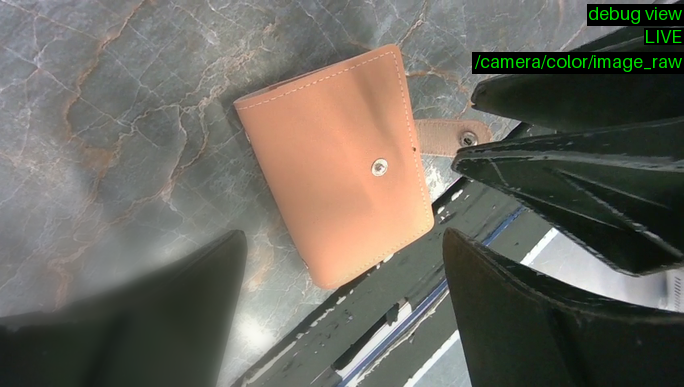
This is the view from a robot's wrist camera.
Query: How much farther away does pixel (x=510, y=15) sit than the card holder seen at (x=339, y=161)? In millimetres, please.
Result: 61 mm
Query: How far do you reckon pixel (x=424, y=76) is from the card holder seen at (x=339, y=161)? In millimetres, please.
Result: 83 mm
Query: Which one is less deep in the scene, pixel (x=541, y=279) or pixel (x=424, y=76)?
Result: pixel (x=541, y=279)
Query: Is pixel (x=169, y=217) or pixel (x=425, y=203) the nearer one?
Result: pixel (x=169, y=217)
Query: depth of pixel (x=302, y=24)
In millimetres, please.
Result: 158 mm
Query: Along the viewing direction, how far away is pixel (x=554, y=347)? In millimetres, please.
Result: 69 mm
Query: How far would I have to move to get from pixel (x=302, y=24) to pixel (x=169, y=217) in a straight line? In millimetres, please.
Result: 105 mm
